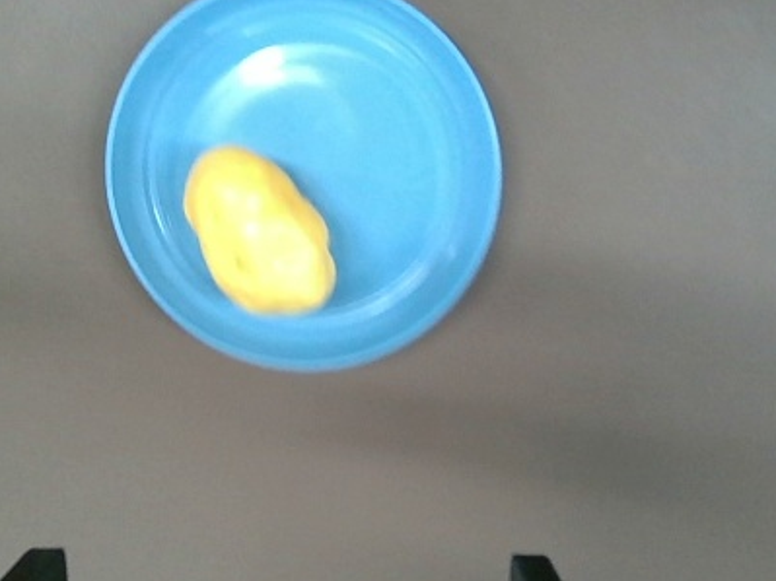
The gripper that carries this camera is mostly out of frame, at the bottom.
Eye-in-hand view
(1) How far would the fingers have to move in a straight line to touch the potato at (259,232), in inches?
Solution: 8.4in.
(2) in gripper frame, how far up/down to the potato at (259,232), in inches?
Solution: Up 2.6in.
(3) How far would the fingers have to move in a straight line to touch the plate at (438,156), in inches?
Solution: 10.5in.
